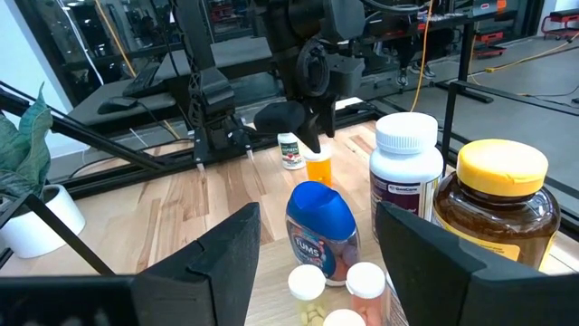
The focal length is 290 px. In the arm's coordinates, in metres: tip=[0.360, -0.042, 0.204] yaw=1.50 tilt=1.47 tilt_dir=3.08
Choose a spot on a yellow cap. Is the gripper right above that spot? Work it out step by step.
Yellow cap: at (501, 166)
Spot straight below the gripper: below the picture
Offset right in the picture ≈ 0.106 m
Offset up in the picture ≈ 0.060 m
Picture right, in the arm's axes = (cos(yaw), sin(yaw)) = (cos(1.50), sin(1.50)) = (0.071, 0.997)
Picture up, in the arm's axes = (-sin(yaw), cos(yaw)) = (-0.997, 0.071)
Move = offset right × picture right + offset up × picture up = 0.106 × (0.071, 0.997) + 0.060 × (-0.997, 0.071) = (-0.052, 0.110) m
Goal = tip + move = (0.360, -0.042) + (-0.052, 0.110) = (0.308, 0.068) m
Distance to move = √((-0.052)² + 0.110²) = 0.122 m
Lined up (within 0.02 m)? 0.122 ≥ 0.02, so no
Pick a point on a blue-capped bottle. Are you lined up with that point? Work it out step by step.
Blue-capped bottle: at (322, 230)
Spot straight below the gripper: below the picture
Offset right in the picture ≈ -0.002 m
Offset up in the picture ≈ 0.094 m
Picture right, in the arm's axes = (cos(yaw), sin(yaw)) = (cos(1.50), sin(1.50)) = (0.071, 0.997)
Picture up, in the arm's axes = (-sin(yaw), cos(yaw)) = (-0.997, 0.071)
Move = offset right × picture right + offset up × picture up = -0.002 × (0.071, 0.997) + 0.094 × (-0.997, 0.071) = (-0.094, 0.005) m
Goal = tip + move = (0.360, -0.042) + (-0.094, 0.005) = (0.266, -0.037) m
Distance to move = √((-0.094)² + 0.005²) = 0.094 m
Lined up (within 0.02 m)? 0.094 ≥ 0.02, so no
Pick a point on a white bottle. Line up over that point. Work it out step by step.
White bottle: at (407, 163)
Spot straight below the gripper: below the picture
Offset right in the picture ≈ 0.075 m
Offset up in the picture ≈ 0.127 m
Picture right, in the arm's axes = (cos(yaw), sin(yaw)) = (cos(1.50), sin(1.50)) = (0.071, 0.997)
Picture up, in the arm's axes = (-sin(yaw), cos(yaw)) = (-0.997, 0.071)
Move = offset right × picture right + offset up × picture up = 0.075 × (0.071, 0.997) + 0.127 × (-0.997, 0.071) = (-0.121, 0.084) m
Goal = tip + move = (0.360, -0.042) + (-0.121, 0.084) = (0.239, 0.042) m
Distance to move = √((-0.121)² + 0.084²) = 0.147 m
Already lined up (within 0.02 m)? 0.147 ≥ 0.02, so no
